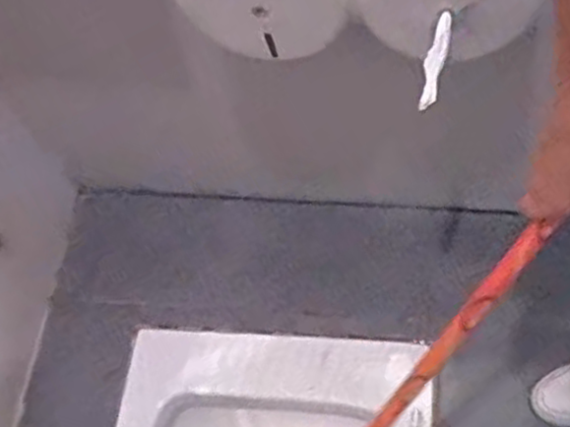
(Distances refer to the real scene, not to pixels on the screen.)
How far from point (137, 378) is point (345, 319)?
0.347m

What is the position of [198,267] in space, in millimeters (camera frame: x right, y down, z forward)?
(-146, 94, 1311)

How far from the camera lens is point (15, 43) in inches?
39.08

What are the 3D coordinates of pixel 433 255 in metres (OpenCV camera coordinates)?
(0.260, 0.073, 1.261)

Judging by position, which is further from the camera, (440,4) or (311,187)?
(311,187)

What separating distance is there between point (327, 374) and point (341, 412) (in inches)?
2.59

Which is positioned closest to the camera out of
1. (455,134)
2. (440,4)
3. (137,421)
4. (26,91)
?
(440,4)

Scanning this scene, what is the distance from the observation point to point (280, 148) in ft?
4.312

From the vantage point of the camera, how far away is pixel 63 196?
4.015 feet

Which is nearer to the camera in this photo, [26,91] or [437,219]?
[26,91]

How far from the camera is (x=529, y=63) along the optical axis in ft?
4.128

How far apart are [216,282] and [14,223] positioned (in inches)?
12.82

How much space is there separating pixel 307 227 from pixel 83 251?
37.5 cm

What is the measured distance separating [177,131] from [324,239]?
310 mm

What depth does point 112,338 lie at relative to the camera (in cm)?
127.4

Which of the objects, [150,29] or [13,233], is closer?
[150,29]

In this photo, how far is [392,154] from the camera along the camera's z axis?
1.336 metres

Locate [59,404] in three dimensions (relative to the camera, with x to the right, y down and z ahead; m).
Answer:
(-0.354, 0.307, 1.235)

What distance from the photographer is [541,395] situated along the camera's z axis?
3.561 feet

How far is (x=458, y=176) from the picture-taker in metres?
1.306

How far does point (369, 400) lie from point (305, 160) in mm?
435

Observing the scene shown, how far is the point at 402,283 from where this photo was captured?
4.097 feet

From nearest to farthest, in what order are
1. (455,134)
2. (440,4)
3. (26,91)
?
(440,4) → (26,91) → (455,134)
